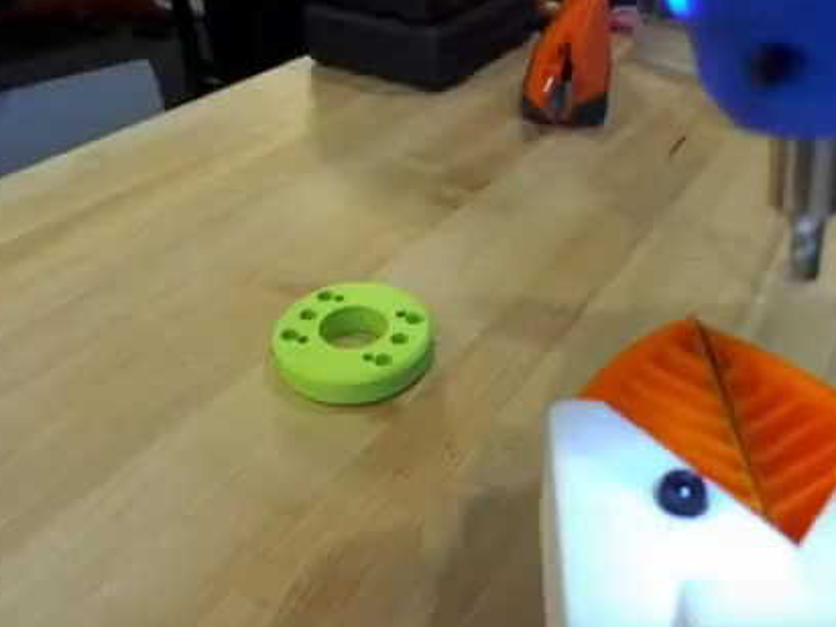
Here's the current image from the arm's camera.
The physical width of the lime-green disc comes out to 86 mm.
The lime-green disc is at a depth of 437 mm.
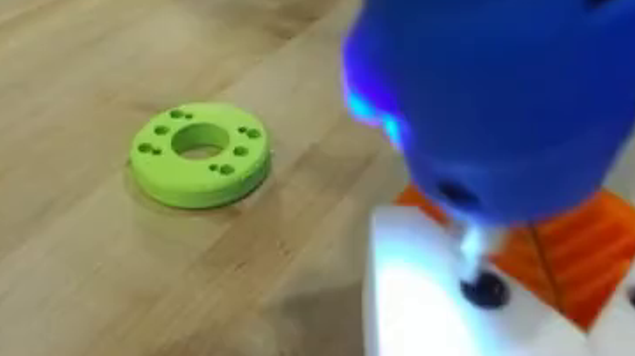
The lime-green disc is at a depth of 438 mm.
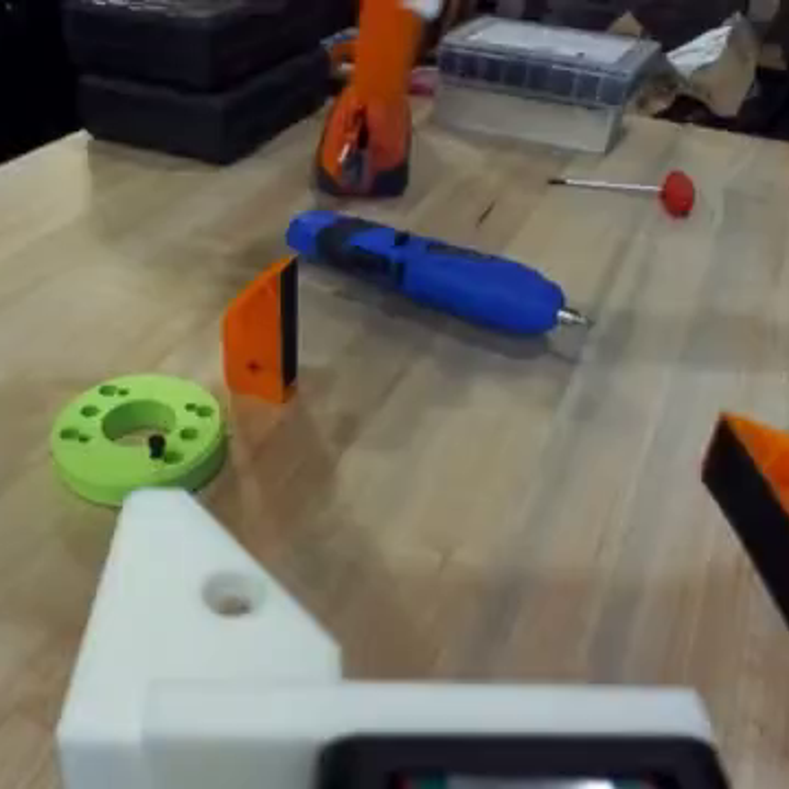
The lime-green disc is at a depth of 392 mm.
